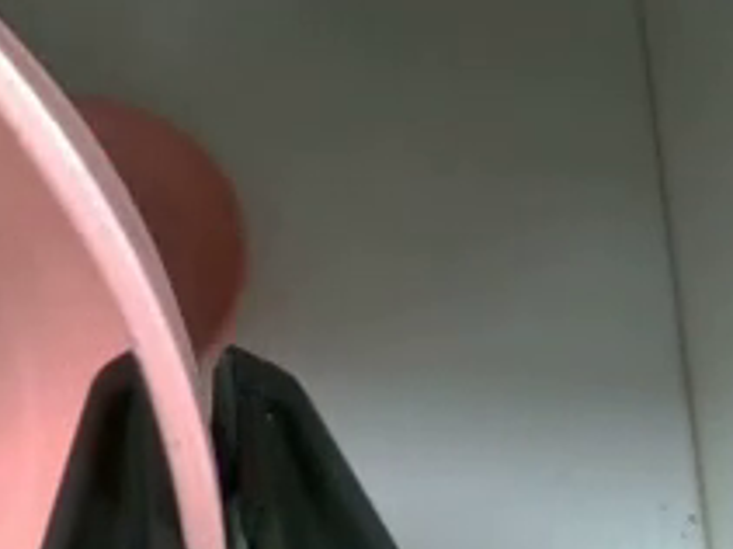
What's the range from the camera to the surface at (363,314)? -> Roughly 36.2 cm.
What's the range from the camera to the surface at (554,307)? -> Roughly 36.4 cm.
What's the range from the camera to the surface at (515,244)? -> Roughly 37.9 cm.
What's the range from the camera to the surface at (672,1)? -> Roughly 40.0 cm.
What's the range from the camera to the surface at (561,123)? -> Roughly 41.3 cm.
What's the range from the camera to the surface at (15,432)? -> Roughly 14.1 cm.
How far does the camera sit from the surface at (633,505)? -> Roughly 32.1 cm.
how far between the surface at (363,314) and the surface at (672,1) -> Roughly 14.1 cm.
